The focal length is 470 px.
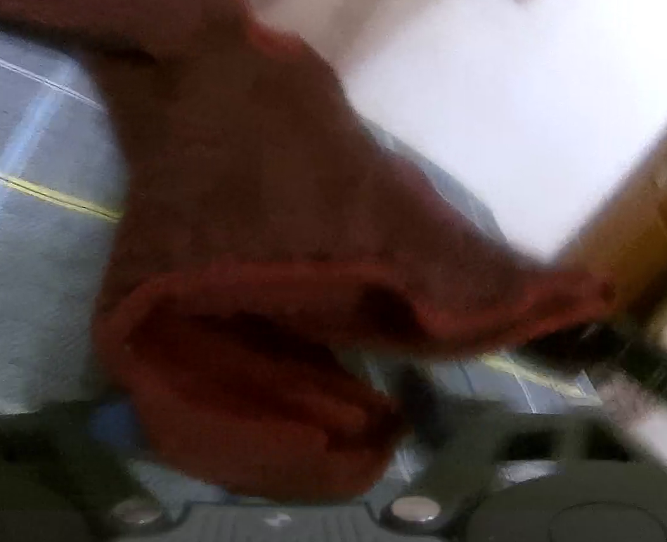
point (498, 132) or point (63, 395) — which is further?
point (498, 132)

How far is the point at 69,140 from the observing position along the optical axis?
22.0cm

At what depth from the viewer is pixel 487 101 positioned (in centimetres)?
72.2

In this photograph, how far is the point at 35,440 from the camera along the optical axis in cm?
6.9

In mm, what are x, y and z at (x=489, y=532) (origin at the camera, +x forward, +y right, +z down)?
(56, 22, 36)

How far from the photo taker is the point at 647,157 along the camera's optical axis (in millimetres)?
844

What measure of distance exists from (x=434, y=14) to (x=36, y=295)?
65.8 centimetres

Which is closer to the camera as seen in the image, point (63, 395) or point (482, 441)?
point (482, 441)

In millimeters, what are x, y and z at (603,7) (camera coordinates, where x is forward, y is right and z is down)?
(625, 482, -441)

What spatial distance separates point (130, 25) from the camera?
28.0 centimetres

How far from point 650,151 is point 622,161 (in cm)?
8.7

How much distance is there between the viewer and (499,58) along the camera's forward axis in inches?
26.58

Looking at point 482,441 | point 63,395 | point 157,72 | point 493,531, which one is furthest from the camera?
point 157,72

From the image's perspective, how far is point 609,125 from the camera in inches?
30.85

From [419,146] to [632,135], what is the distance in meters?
0.485

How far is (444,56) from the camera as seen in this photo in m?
0.659

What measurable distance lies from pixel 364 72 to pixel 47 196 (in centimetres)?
56.9

